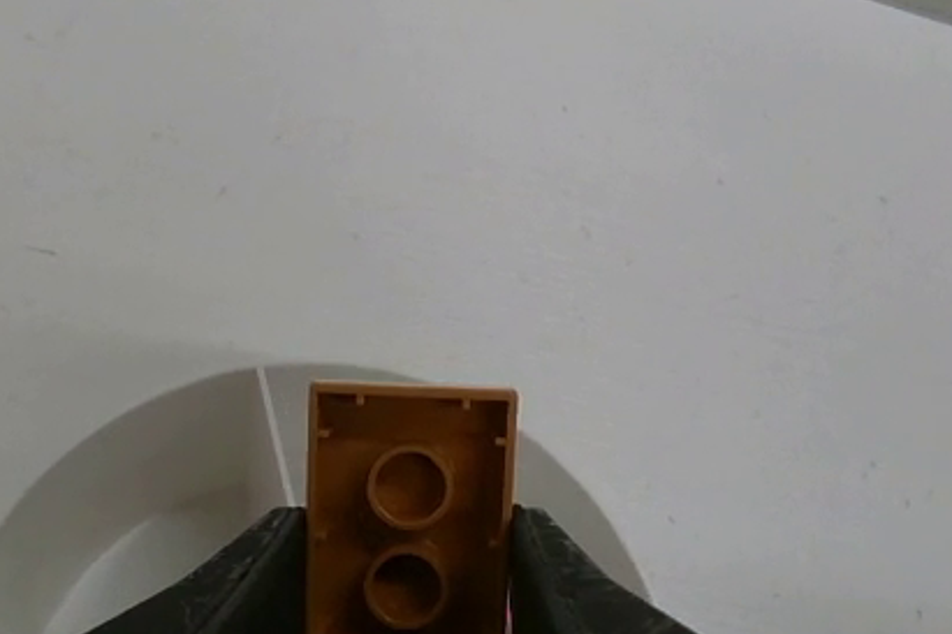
The gripper should back off from the white dish located at (96, 496); which way should it move sideways?

Right.

Someone wants to drag the white dish located at (96, 496) to the brown brick located at (411, 466). Do they drag it right or left in the picture?

Right.

With respect to the white dish located at (96, 496), where is the brown brick located at (411, 466) in depth from the camera: closer or farther?

Closer.

